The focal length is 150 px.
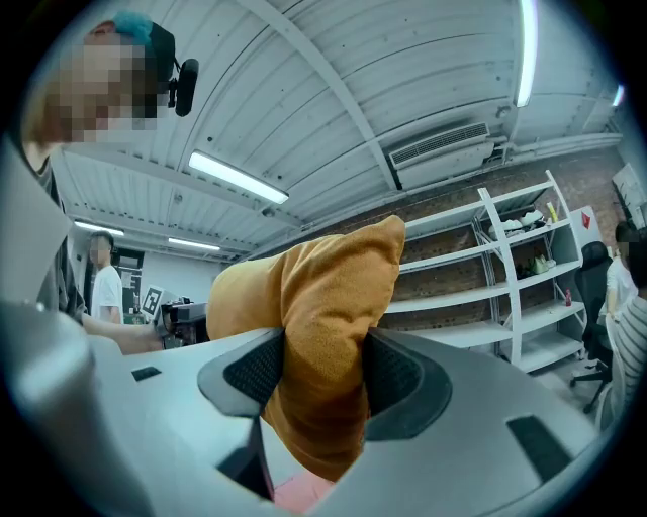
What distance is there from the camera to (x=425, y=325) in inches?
66.02

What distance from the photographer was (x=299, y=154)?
1.628 meters

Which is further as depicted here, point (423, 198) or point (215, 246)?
point (215, 246)

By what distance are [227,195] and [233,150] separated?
74.2 cm

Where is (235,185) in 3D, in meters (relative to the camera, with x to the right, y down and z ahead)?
(-1.274, -1.012, 1.925)

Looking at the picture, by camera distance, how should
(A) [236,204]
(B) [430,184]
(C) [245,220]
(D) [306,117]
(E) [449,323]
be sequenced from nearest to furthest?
(D) [306,117] < (E) [449,323] < (B) [430,184] < (A) [236,204] < (C) [245,220]

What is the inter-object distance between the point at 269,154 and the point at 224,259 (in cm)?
427.4

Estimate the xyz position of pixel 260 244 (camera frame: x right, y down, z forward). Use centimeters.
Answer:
(-187.0, -30.4, 436.2)

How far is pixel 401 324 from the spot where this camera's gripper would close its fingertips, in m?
2.246

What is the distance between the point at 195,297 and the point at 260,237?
9.375 ft

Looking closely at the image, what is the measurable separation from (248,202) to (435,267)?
288.0 centimetres

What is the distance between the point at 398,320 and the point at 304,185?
239.7cm

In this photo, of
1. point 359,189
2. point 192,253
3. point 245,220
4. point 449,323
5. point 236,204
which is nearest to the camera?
point 449,323

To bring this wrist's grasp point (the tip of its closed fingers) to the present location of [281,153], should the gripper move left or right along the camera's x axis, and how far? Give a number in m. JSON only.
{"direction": "left", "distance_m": 0.480}

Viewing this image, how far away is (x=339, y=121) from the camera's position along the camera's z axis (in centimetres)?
125.0

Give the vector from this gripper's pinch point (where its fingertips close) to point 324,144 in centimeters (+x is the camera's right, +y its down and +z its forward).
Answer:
(1.8, -130.7, 141.2)

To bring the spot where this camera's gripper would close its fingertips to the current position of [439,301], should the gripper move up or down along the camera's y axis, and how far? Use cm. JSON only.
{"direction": "down", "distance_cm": 37.7}

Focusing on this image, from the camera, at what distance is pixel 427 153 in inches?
52.13

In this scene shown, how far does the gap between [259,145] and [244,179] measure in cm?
42.7

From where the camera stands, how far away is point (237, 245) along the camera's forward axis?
394.4cm

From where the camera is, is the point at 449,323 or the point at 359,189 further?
the point at 359,189

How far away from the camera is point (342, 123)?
4.175 ft

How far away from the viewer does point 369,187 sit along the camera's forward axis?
7.698ft

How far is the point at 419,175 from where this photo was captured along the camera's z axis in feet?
5.425

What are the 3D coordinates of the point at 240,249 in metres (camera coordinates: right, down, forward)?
(-2.379, -0.147, 4.073)

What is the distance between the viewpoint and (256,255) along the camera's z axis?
4106 millimetres

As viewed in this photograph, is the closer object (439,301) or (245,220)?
(439,301)
